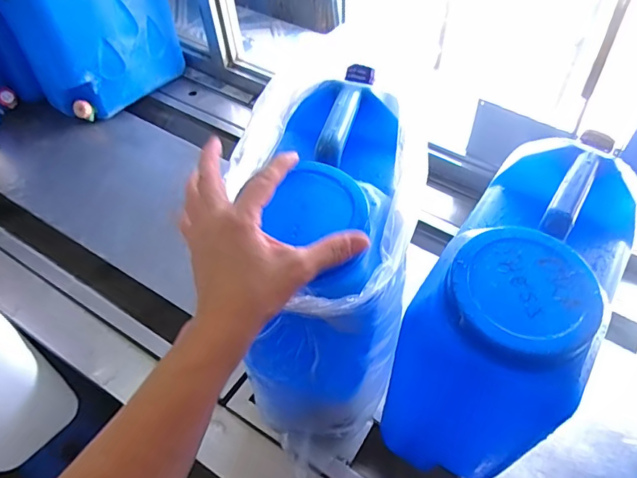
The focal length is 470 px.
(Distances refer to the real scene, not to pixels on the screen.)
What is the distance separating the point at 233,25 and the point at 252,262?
1087 mm

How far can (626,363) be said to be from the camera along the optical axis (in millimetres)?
750

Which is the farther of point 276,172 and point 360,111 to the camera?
point 360,111

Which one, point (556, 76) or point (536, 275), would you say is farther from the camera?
point (556, 76)

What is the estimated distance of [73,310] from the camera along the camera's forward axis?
0.90 m

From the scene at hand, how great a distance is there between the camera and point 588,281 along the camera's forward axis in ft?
1.17

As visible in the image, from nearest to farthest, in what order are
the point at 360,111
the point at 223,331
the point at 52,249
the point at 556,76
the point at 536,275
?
the point at 223,331 < the point at 536,275 < the point at 360,111 < the point at 52,249 < the point at 556,76

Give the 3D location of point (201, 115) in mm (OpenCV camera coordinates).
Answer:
(-304, -324, 1291)

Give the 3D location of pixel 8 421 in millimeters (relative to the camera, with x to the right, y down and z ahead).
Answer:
(-503, 300, 838)

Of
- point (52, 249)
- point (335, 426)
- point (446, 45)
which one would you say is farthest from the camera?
point (446, 45)

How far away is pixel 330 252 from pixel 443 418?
0.26 metres

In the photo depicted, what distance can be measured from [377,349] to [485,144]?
1.924ft

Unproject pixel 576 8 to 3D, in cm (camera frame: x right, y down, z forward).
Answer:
(63.0, -56.2, 109.5)

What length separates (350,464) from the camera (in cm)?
69.3

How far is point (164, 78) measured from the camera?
133.0 centimetres

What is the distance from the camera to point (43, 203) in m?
1.09

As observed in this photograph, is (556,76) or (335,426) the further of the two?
(556,76)

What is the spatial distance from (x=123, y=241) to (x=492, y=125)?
2.572ft

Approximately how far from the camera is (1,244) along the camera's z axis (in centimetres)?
102.6

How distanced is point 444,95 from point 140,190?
36.52 inches

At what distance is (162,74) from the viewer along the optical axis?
1.31 metres

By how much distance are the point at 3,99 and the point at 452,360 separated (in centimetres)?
132.1

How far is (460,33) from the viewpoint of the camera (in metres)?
1.34
